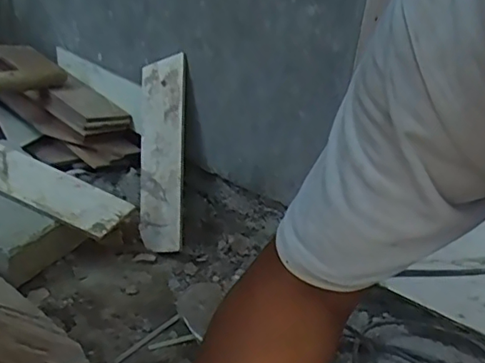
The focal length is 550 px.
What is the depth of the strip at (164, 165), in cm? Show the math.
Endpoints: (163, 58), (160, 252)
Actual span ≈ 30.3 cm
Span in the image = √((163 - 160)² + (252 - 58)²) = 194 px
Distance = focal length × actual span / span in the image = 550 × 30.3 / 194 = 85.9 cm
